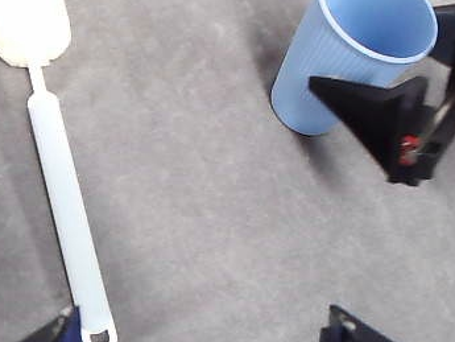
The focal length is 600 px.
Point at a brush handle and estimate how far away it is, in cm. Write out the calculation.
Position in the image: (42, 106)
Edge pixels: (55, 227), (87, 219)
Size in pixels = √((87 - 55)² + (227 - 219)²) = 33 px
Physical size ≈ 1.9 cm
Distance = focal length × physical size / size in pixels = 600 × 1.9 / 33 = 34.5 cm
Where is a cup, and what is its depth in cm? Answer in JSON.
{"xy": [368, 27], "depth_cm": 42.5}
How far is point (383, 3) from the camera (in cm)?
40.9
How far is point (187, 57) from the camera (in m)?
0.46
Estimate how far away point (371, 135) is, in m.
0.37
